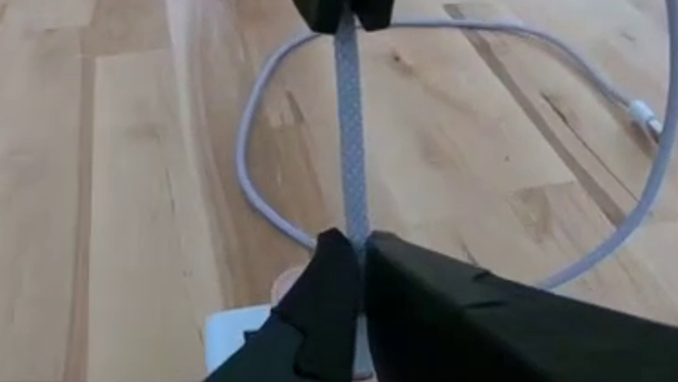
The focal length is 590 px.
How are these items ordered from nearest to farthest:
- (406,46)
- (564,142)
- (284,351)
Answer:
(284,351) < (564,142) < (406,46)

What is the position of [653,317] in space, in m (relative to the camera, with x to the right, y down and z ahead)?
(0.115, 0.046, 0.227)

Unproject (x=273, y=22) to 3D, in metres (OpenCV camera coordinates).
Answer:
(-0.040, -0.103, 0.353)

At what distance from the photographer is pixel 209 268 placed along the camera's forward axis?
8.59 inches

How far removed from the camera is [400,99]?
307mm

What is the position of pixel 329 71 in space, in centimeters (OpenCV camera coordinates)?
(-0.6, -6.5, 32.1)

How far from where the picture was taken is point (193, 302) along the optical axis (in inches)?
8.13

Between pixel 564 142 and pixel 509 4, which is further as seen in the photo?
pixel 509 4

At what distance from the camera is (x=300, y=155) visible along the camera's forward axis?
0.884 feet

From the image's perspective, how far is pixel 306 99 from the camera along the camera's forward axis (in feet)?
0.988

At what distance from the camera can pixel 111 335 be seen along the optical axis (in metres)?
0.193

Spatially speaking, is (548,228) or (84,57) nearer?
(548,228)

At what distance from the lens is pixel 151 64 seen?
1.019ft

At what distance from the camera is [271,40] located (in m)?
0.339

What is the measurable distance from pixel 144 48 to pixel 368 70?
0.415 ft

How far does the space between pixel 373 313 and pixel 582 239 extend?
0.185 metres

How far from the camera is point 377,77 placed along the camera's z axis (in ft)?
1.053

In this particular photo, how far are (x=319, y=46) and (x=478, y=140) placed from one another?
0.111 metres

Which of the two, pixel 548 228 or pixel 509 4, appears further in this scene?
pixel 509 4

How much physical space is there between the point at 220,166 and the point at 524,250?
131 millimetres

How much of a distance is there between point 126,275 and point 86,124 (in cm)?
9.4

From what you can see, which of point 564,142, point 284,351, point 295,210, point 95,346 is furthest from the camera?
point 564,142

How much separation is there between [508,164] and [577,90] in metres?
0.084
